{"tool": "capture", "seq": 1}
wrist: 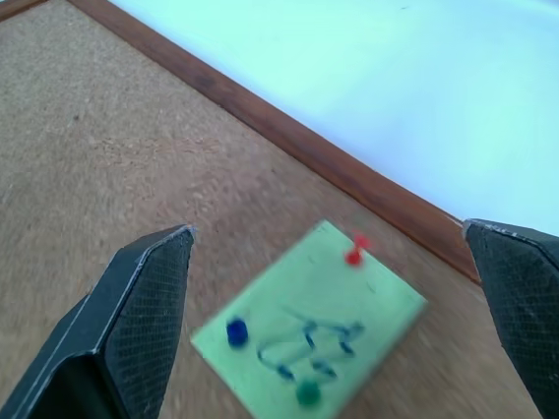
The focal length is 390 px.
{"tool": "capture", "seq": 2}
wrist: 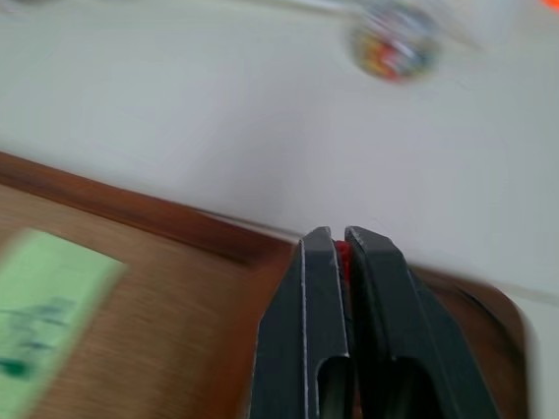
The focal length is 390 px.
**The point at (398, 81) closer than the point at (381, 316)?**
no

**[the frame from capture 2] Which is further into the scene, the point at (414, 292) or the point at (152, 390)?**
point at (152, 390)

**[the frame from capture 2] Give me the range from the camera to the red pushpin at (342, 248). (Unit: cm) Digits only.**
8.7

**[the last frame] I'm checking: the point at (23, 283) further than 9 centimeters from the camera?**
yes

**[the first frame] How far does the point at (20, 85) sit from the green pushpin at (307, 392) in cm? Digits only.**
22.4

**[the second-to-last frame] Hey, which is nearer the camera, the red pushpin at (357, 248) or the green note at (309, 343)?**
green note

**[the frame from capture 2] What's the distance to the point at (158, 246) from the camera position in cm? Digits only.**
19.0

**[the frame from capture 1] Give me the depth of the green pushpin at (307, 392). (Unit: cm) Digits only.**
13.6

